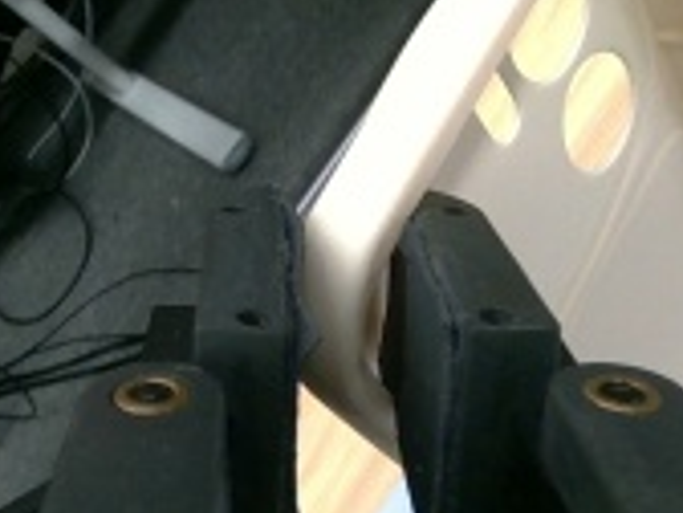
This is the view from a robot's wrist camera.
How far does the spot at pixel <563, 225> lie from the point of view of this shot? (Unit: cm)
about 15.3 cm

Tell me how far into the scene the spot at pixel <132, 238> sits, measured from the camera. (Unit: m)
about 1.466 m

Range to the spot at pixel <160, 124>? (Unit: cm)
about 151.1 cm

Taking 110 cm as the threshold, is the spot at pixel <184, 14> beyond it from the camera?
yep

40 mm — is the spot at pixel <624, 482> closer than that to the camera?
nope

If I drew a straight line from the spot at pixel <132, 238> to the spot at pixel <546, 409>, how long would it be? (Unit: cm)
about 143.7 cm

